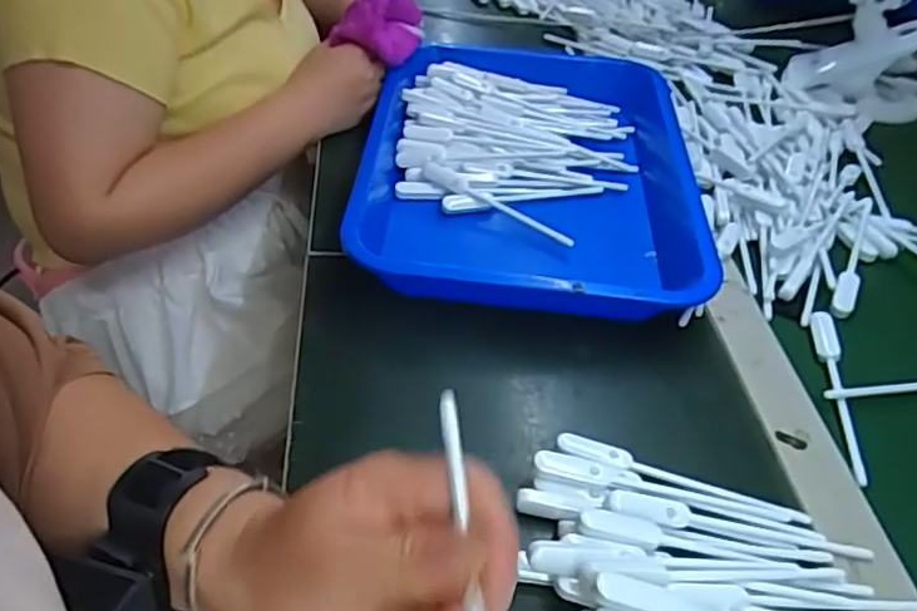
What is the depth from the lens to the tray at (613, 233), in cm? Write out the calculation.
Edge pixels: (339, 228), (710, 228)
Real size across the view ≈ 31.2 cm
Size in the image = 710 - 339 = 371 px
Focal length ≈ 720 px
Depth = focal length × real size / size in the image = 720 × 31.2 / 371 = 60.5 cm
